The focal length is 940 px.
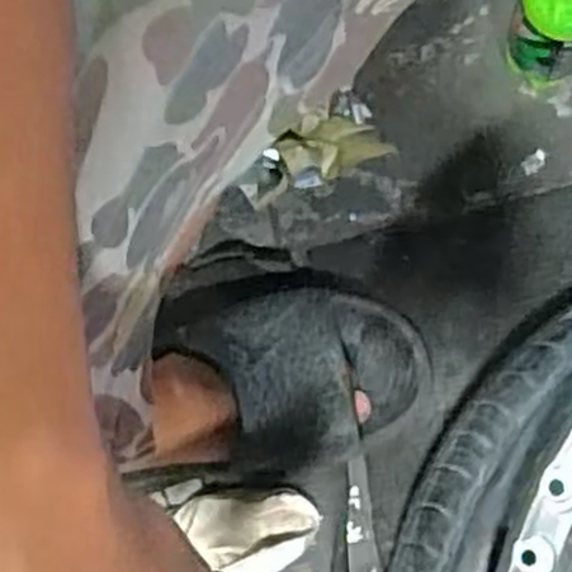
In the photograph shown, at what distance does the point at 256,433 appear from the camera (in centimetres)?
57.9

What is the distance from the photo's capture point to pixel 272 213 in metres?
0.686

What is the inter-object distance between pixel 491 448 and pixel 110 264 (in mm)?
292

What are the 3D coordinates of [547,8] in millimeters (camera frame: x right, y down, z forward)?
(174, -185, 607)

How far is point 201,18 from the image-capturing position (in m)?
0.233

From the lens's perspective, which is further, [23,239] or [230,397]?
[230,397]

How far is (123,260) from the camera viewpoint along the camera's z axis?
274 mm

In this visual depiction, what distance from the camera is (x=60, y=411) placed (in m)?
0.168

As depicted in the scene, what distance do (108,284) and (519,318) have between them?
17.20 inches

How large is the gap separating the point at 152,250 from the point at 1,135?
0.386ft

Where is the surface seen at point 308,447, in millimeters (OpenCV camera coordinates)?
(15, 101, 594)

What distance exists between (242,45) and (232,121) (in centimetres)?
2.9

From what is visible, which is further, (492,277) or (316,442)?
(492,277)

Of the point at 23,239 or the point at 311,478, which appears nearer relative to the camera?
the point at 23,239

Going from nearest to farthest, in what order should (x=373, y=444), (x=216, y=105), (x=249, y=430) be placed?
(x=216, y=105) → (x=249, y=430) → (x=373, y=444)

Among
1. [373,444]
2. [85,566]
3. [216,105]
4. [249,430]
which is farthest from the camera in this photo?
[373,444]

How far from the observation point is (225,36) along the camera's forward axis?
250 mm

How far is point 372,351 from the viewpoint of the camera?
25.31 inches

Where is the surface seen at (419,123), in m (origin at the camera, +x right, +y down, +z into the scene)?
(0.098, -0.120, 0.682)

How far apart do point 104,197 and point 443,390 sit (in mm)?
450

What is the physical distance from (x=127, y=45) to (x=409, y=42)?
1.660 ft

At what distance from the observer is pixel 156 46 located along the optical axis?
227 millimetres

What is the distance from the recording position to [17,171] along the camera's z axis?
17.8cm
